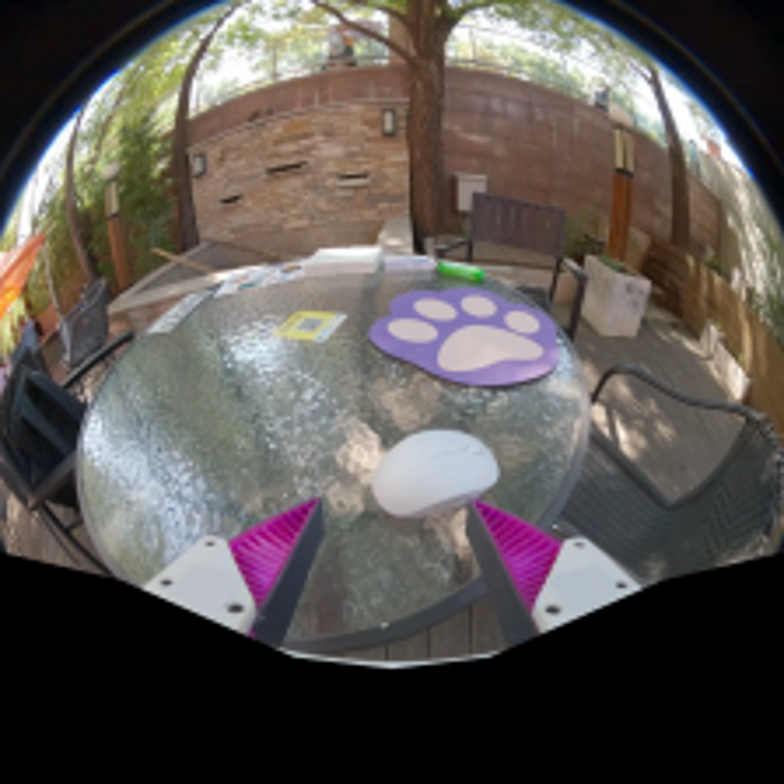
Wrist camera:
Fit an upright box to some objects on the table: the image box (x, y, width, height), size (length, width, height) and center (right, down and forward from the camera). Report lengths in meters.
white computer mouse: [371, 430, 129, 88]; [0.094, 0.053, 0.034]; [0.033, 0.062, 0.218] m

